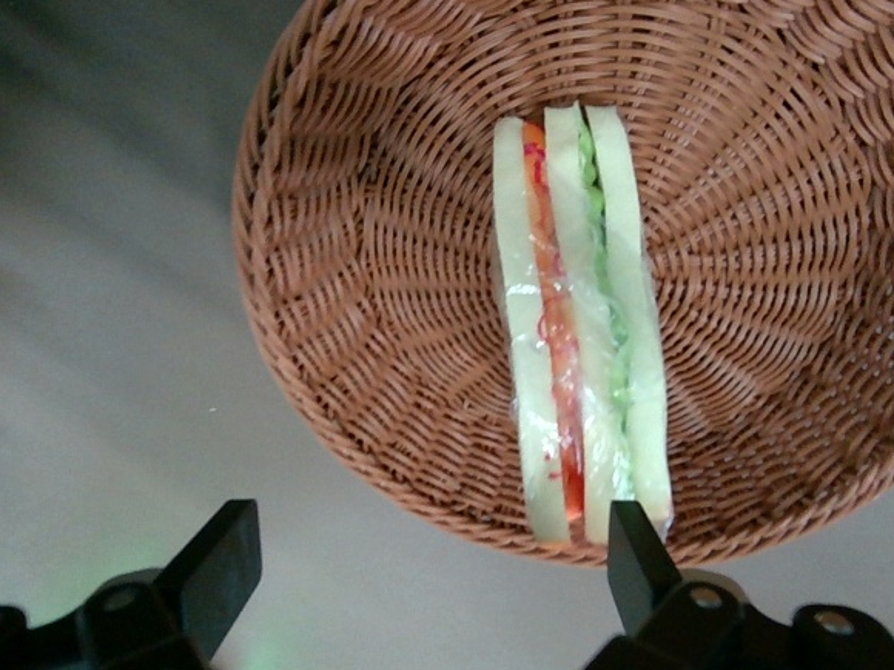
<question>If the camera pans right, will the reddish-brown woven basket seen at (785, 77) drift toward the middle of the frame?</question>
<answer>yes</answer>
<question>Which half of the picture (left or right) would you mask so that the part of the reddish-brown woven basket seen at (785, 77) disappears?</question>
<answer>right</answer>
